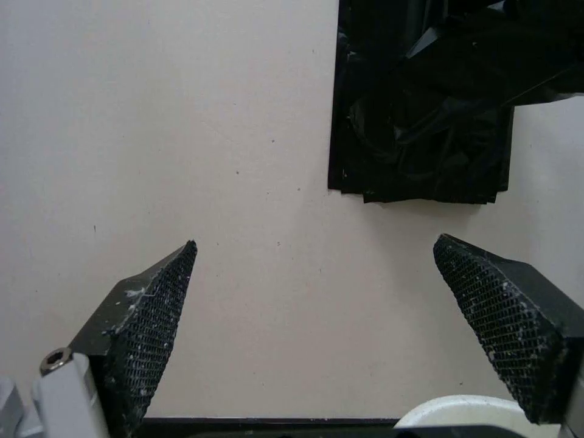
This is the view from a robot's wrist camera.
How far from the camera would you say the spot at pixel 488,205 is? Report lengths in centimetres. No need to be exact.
52 centimetres
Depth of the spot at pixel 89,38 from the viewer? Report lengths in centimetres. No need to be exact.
48 centimetres
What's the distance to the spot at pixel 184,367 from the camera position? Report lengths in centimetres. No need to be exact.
57 centimetres
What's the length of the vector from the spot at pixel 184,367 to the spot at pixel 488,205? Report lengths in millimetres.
603 millimetres
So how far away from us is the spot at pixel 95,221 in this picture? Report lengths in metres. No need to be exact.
0.53 metres
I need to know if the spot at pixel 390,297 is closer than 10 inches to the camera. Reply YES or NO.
NO
